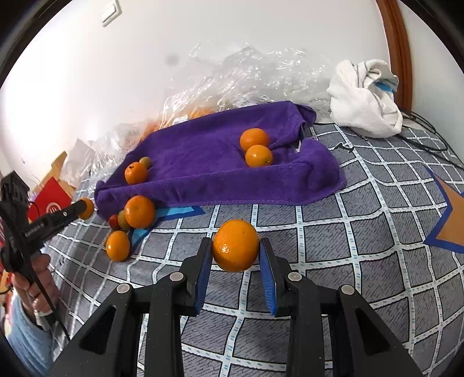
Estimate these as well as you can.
Query: What gripper opening do I need for the orange at column 235, row 242 (cm)?
Result: About 2.9cm
Query: Of the two, the towel at column 197, row 156 and the orange at column 235, row 242, which one is farther back?
Result: The towel
